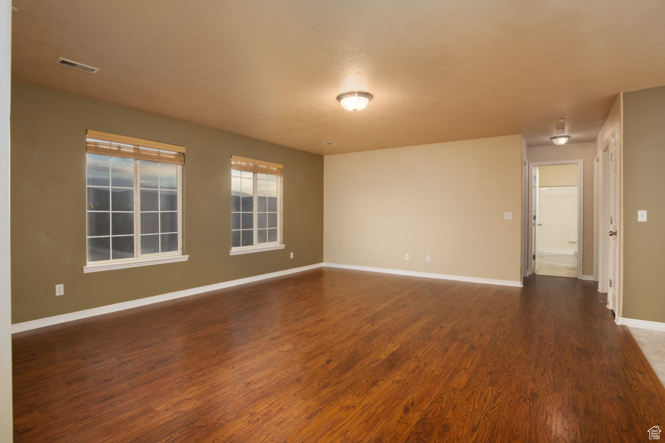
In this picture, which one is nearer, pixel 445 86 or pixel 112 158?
pixel 445 86

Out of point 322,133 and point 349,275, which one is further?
point 349,275

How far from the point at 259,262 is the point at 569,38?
5.25 meters

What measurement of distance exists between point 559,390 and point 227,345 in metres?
2.69

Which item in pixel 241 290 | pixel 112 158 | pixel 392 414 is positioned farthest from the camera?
pixel 241 290

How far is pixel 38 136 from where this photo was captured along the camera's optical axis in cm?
359

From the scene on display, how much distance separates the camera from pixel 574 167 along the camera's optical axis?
9.39 meters

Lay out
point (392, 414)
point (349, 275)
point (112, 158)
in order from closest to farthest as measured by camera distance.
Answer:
1. point (392, 414)
2. point (112, 158)
3. point (349, 275)

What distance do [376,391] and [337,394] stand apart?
10.8 inches

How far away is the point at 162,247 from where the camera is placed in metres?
4.82

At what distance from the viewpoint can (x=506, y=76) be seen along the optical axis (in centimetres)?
324

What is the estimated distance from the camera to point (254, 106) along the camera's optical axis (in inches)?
166

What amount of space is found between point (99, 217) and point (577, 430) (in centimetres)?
494

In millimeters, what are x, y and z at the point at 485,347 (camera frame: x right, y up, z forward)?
(1412, -1163, 3148)

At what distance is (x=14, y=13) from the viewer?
2305 mm

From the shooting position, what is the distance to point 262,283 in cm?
590

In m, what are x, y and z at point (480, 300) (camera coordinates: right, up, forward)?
(2.11, -1.12, 4.85)

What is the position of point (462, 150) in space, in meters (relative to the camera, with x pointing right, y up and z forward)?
(2.34, 1.28, 6.14)

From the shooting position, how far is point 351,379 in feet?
8.34

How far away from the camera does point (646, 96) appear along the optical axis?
358 cm

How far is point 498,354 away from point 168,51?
12.5ft

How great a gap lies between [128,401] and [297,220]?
5047 mm

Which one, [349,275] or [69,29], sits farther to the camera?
[349,275]
